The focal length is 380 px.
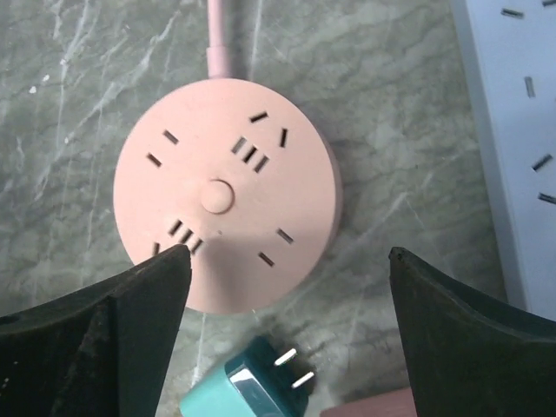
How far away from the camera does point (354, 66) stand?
174 mm

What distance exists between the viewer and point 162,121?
16.7 centimetres

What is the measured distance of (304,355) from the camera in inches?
7.26

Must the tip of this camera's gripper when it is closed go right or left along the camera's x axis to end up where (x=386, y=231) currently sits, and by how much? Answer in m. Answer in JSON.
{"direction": "right", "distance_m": 0.046}

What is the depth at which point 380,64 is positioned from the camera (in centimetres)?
17.1

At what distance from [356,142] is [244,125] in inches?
2.11

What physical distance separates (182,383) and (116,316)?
0.416ft

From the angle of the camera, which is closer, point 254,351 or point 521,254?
point 521,254

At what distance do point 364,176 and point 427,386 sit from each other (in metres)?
0.097

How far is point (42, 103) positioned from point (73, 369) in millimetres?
190

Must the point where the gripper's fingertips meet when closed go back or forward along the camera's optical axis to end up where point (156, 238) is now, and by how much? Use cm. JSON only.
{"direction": "forward", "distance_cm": 2.0}

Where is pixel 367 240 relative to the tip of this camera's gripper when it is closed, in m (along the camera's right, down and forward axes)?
(0.038, -0.003, 0.026)

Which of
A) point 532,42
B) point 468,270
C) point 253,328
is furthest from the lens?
point 253,328

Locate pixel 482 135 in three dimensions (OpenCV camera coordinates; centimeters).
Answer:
(8.5, -3.0, 15.1)

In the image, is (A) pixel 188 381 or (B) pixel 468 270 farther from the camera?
(A) pixel 188 381

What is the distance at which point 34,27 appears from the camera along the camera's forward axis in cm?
21.7

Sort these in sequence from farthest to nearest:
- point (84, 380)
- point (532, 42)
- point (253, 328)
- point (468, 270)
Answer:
point (253, 328), point (468, 270), point (532, 42), point (84, 380)

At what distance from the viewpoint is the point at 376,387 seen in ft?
0.578

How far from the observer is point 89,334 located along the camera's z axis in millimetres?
83

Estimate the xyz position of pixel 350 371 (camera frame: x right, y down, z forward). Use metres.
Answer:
(0.035, 0.078, 0.179)

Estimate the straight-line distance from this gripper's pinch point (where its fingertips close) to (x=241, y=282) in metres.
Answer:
0.026

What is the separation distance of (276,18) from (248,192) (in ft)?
0.294

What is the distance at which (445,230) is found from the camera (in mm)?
166

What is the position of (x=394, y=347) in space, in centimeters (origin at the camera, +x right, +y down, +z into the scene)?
(5.5, 6.5, 17.4)

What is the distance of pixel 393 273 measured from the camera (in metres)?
0.141

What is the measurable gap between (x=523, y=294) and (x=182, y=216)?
14.1cm

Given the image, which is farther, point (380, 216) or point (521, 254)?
point (380, 216)
